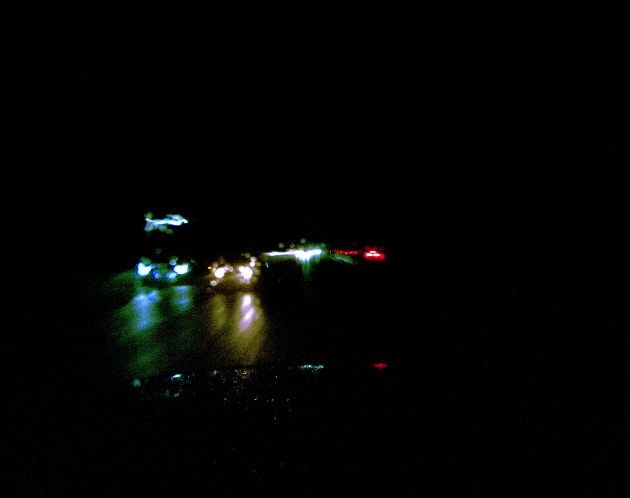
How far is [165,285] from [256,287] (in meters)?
5.45

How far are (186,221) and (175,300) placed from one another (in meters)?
5.57

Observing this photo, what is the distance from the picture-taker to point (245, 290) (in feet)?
31.3

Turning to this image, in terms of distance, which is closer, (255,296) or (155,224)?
(255,296)

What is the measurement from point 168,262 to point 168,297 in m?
3.50

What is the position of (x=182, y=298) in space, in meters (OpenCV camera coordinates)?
(-5.05, 1.76, 8.32)

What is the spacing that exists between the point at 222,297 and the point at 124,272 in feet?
36.3

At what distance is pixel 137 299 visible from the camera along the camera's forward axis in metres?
8.30

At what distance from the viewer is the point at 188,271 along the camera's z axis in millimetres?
11626

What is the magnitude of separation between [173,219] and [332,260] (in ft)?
71.4

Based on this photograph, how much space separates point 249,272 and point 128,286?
777 centimetres

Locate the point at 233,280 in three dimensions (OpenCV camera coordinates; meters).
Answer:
(-3.45, 1.23, 9.26)

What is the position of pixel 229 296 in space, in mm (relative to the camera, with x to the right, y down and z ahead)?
(-3547, 1832, 9082)

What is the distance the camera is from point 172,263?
37.6 feet

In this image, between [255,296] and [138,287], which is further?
[138,287]

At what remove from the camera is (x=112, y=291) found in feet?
34.0

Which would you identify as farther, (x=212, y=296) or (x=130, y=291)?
(x=130, y=291)

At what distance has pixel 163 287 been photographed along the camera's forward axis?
1133 centimetres

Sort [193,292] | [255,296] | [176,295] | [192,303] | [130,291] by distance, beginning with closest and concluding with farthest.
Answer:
[192,303], [255,296], [176,295], [193,292], [130,291]

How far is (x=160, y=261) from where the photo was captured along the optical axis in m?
11.5

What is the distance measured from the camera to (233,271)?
9.38m

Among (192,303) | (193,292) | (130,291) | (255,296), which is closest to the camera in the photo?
(192,303)

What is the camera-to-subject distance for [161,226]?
1166 cm
